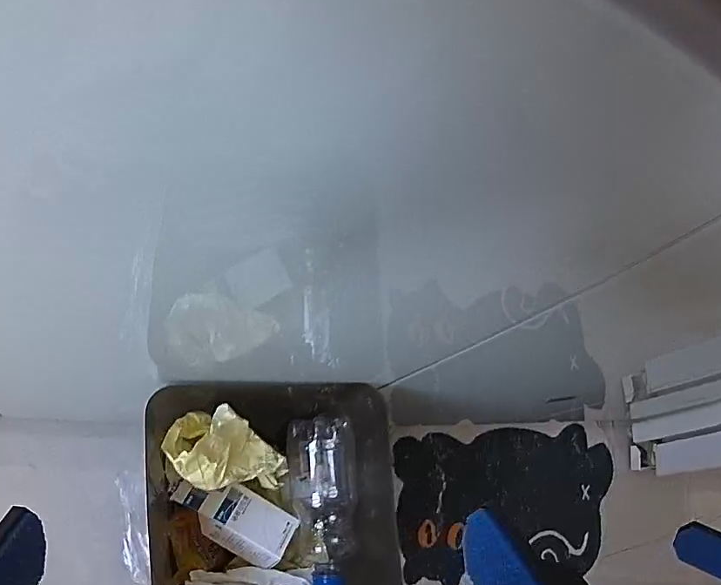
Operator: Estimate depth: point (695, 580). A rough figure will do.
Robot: 1044 mm
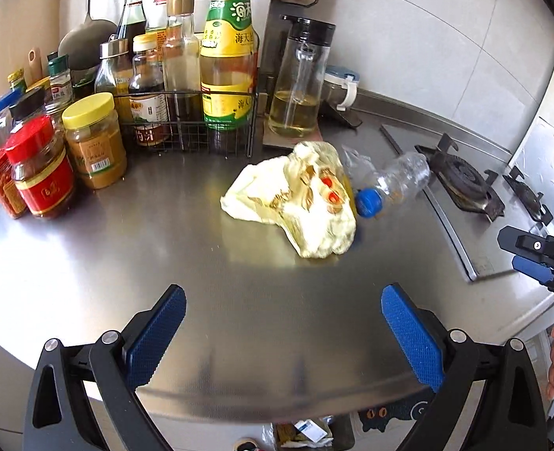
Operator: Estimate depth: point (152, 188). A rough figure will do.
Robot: 267 mm
